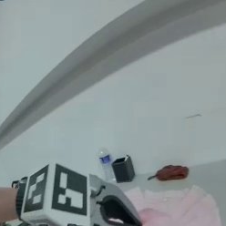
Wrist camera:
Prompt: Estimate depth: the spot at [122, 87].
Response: 31.2 inches

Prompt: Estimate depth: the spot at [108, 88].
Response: 32.2 inches

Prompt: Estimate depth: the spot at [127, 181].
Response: 28.4 inches

